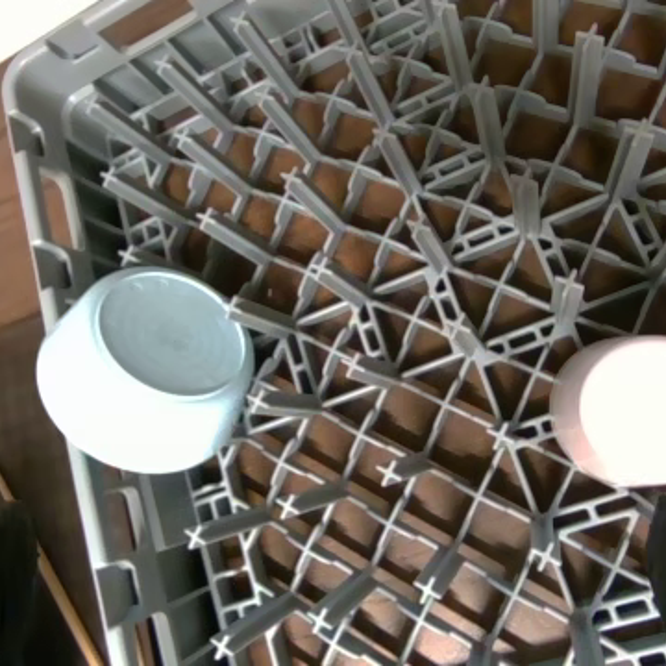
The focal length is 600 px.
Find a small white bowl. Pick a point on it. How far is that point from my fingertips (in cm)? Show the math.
Where the fingertips would meet: pixel (344, 550), depth ≈ 9.5 cm
Small white bowl: pixel (143, 367), depth ≈ 29.4 cm
Forward = object depth - fingertip depth = 29.4 - 9.5 = 19.9 cm
Right of the fingertips ≈ -9.9 cm
Down from the fingertips ≈ -1.6 cm
Total distance = sqrt(forward^2 + right^2 + down^2) = sqrt(19.9^2 + (-9.9)^2 + (-1.6)^2) = 22.3 cm
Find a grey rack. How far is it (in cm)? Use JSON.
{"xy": [472, 185], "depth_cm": 37.1}
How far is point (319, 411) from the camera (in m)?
0.37
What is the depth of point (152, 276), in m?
0.33
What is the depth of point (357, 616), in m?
0.36
